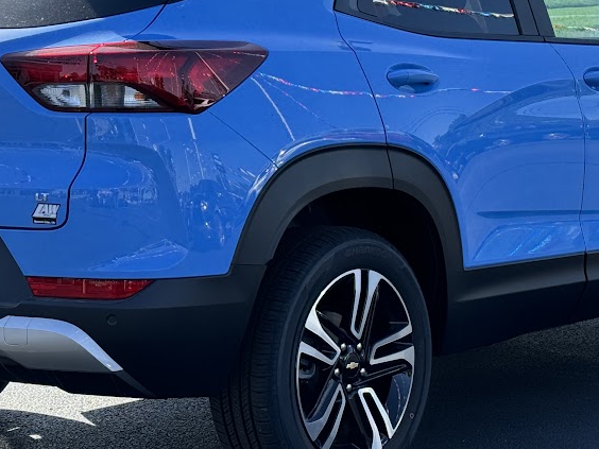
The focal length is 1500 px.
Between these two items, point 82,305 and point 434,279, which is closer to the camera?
point 82,305

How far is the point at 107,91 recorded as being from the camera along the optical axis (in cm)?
385

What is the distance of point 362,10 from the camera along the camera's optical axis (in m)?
4.46

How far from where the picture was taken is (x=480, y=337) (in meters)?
4.91

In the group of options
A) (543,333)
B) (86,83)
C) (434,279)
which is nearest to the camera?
(86,83)

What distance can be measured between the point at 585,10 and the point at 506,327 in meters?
1.27

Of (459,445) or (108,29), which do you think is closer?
(108,29)

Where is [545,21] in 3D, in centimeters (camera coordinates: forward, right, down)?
(512, 84, -69)

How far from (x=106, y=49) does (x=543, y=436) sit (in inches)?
88.2

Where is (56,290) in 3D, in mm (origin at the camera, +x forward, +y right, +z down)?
(3875, -624, 169)

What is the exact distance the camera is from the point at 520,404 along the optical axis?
5.67 metres

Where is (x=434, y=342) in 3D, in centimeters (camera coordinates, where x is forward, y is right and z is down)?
(484, 43, 38)

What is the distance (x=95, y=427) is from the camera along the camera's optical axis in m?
5.42

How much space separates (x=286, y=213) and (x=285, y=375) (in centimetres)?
45

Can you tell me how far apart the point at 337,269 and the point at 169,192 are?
665 mm

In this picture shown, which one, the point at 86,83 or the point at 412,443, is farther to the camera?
the point at 412,443

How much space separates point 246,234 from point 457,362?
2.63 metres

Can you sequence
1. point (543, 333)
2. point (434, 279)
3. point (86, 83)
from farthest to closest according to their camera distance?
point (543, 333) > point (434, 279) > point (86, 83)

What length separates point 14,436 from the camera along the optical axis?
17.3ft

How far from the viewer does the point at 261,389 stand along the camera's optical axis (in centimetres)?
413

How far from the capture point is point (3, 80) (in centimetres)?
392

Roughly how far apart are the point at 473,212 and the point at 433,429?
978 millimetres

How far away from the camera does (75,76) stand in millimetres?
3856
